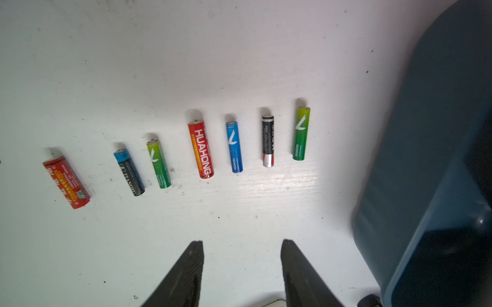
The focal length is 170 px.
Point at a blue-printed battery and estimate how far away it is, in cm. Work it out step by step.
Location: (231, 126)
Edge pixels: (231, 121), (237, 172)
Span in the image = sqrt((237 - 231)^2 + (172 - 121)^2) = 51 px
True span: about 4.4 cm
Distance = focal length * true span / span in the image = 170 * 4.4 / 51 = 14.7 cm
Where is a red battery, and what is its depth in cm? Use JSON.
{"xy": [57, 166], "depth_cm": 15.2}
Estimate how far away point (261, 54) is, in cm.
13.1
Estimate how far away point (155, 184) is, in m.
0.171
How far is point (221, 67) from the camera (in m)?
0.134
